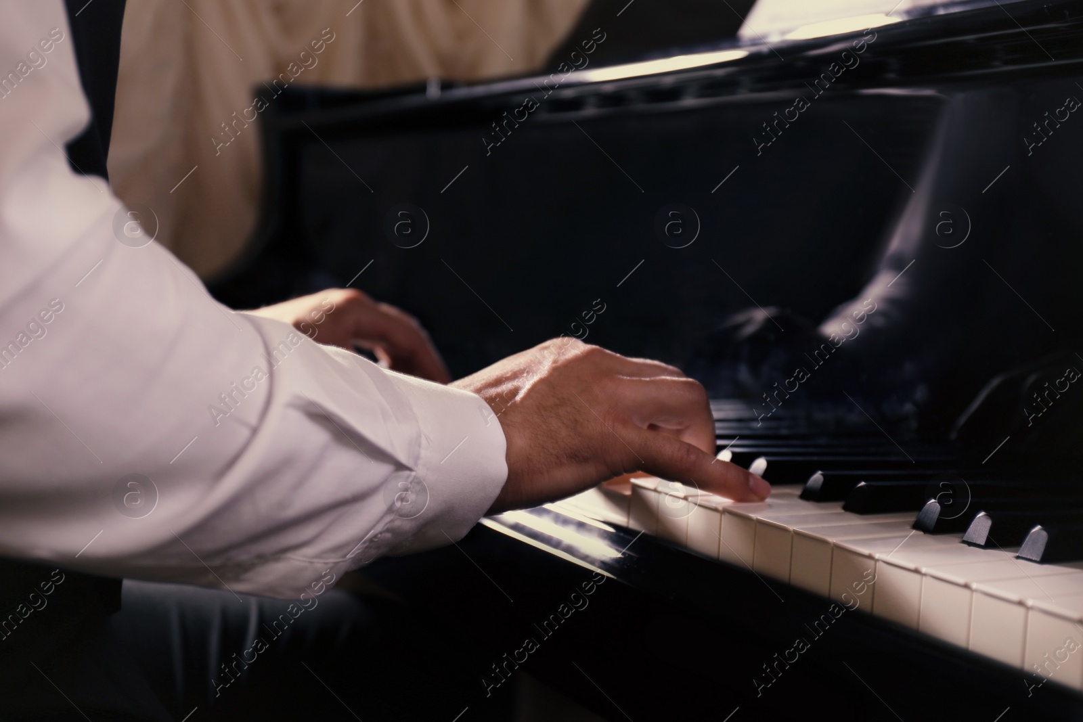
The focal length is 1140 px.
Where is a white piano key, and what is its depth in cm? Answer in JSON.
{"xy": [961, 593], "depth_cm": 40.0}
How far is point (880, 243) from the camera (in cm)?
60.6
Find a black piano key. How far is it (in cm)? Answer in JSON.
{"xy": [817, 463], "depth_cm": 52.7}
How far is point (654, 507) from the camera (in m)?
0.503
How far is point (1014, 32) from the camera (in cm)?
47.9
